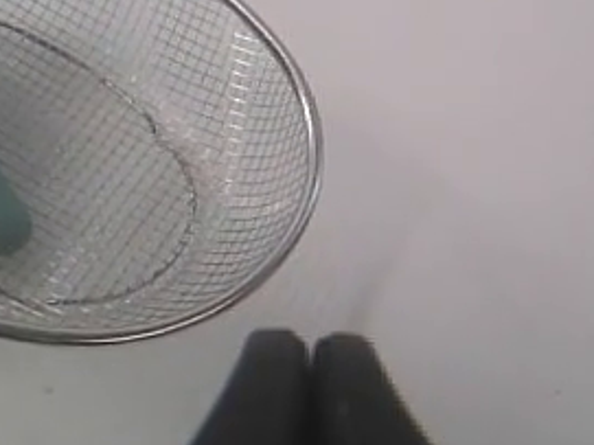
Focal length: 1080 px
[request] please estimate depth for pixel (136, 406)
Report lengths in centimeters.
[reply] 44.8 cm
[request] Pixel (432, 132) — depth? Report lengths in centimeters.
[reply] 55.6 cm
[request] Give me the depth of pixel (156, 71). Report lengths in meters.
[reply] 0.521 m
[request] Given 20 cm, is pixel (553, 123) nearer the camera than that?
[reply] no
